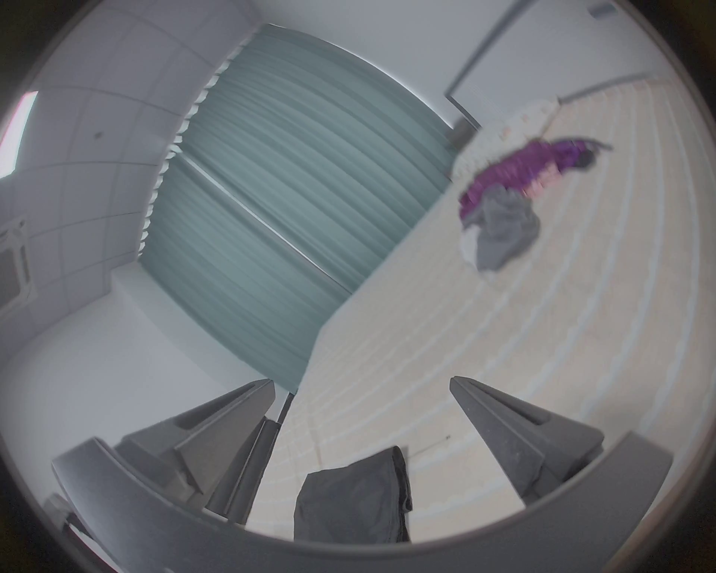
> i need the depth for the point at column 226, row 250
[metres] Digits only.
1.678
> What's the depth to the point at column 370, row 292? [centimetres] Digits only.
111.0
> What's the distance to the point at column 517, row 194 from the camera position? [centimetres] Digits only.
36.3
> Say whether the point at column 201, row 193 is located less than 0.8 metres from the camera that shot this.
no
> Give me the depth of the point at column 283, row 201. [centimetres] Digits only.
150.4
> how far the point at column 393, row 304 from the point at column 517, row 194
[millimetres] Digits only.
530
